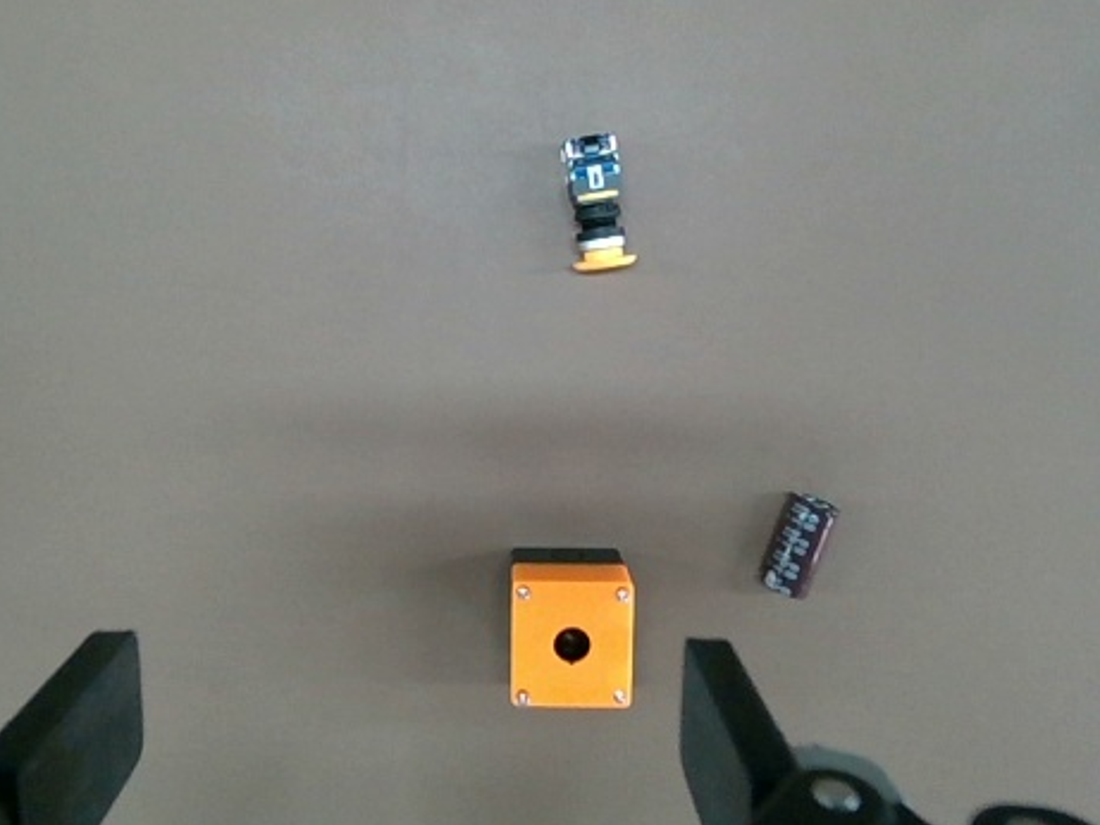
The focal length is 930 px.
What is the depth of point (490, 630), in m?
0.61
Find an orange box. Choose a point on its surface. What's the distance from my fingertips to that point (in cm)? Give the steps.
Where the fingertips would meet: pixel (420, 661), depth ≈ 16.4 cm
Orange box: pixel (573, 594), depth ≈ 55.0 cm
Forward = object depth - fingertip depth = 55.0 - 16.4 = 38.6 cm
Right of the fingertips ≈ 6.6 cm
Down from the fingertips ≈ 10.1 cm
Straight-line distance = √(forward² + right² + down²) = √(38.6² + 6.6² + 10.1²) = 40.4 cm
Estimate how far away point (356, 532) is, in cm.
60.8
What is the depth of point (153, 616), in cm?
61.7
